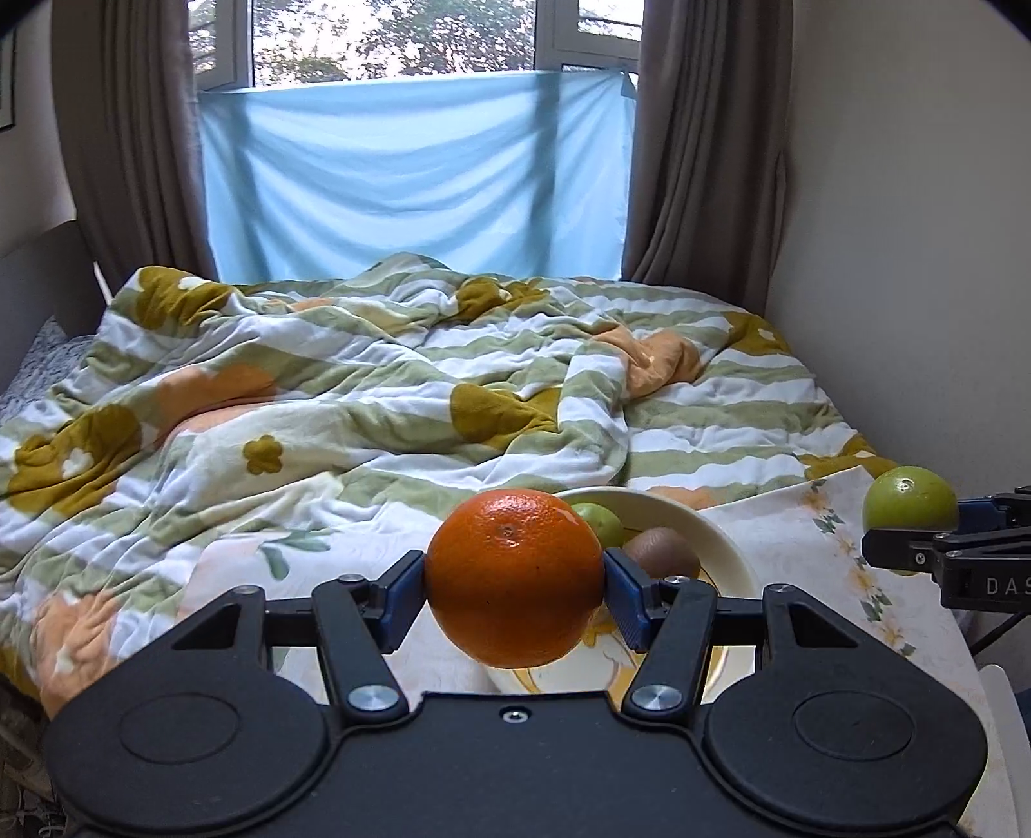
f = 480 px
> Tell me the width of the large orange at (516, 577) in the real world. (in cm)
~4.9cm
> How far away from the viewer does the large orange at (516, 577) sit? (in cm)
~11.8cm
